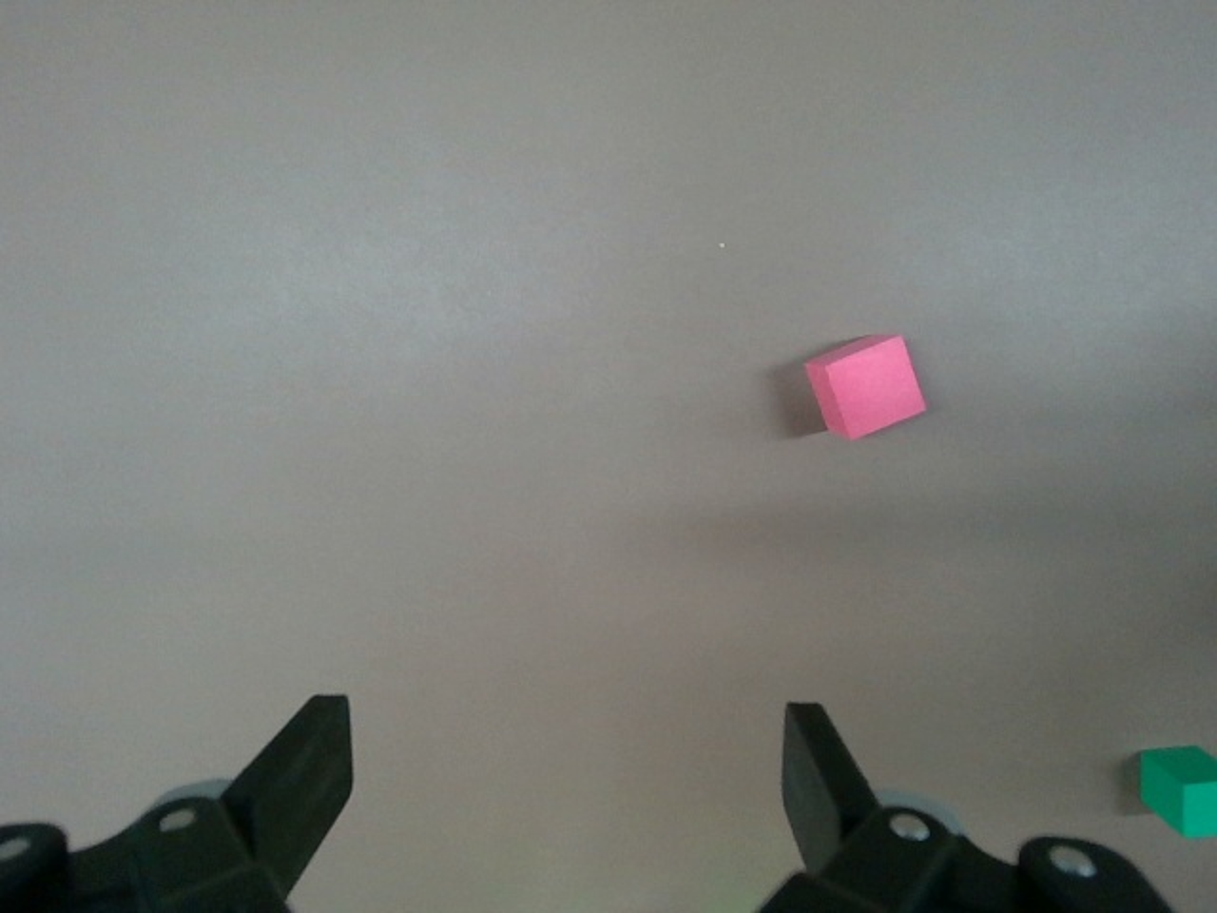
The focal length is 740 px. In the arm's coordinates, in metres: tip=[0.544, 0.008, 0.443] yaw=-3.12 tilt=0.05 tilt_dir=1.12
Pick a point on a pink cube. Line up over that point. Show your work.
Pink cube: at (866, 387)
Going straight down, the gripper lands at: (614, 468)
Gap right in the image ≈ 0.185 m
Gap up in the image ≈ 0.064 m
Image right, in the arm's axes = (cos(yaw), sin(yaw)) = (cos(-3.12), sin(-3.12)) = (-1.000, -0.022)
Image up, in the arm's axes = (-sin(yaw), cos(yaw)) = (0.022, -1.000)
Move = gap right × image right + gap up × image up = 0.185 × (-1.000, -0.022) + 0.064 × (0.022, -1.000) = (-0.184, -0.068) m
New position = tip + move = (0.544, 0.008) + (-0.184, -0.068) = (0.360, -0.060) m
Distance to move = √((-0.184)² + (-0.068)²) = 0.196 m
Already lined up (within 0.02 m)? 0.196 ≥ 0.02, so no
